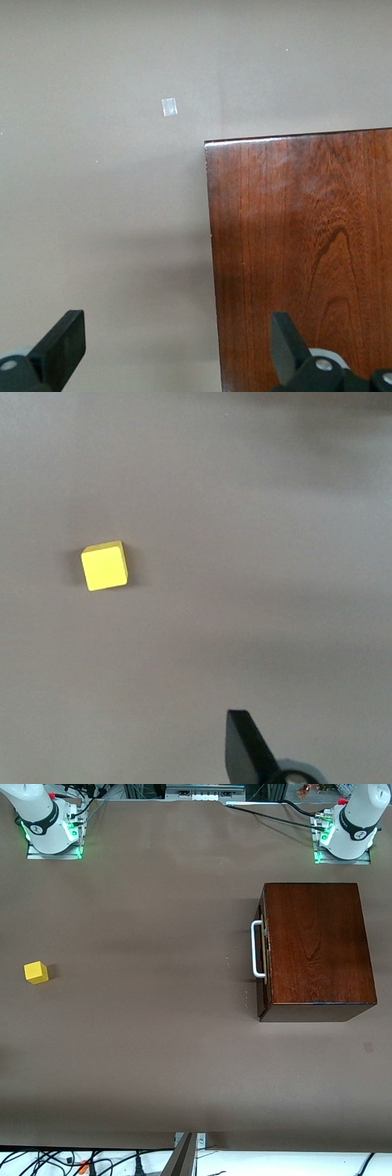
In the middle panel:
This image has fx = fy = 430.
> Camera distance of the block located at (104, 567)? A rough figure will do.
21 inches
> Side of the block located at (104, 567) with respect to the end effector: left or right?
Left
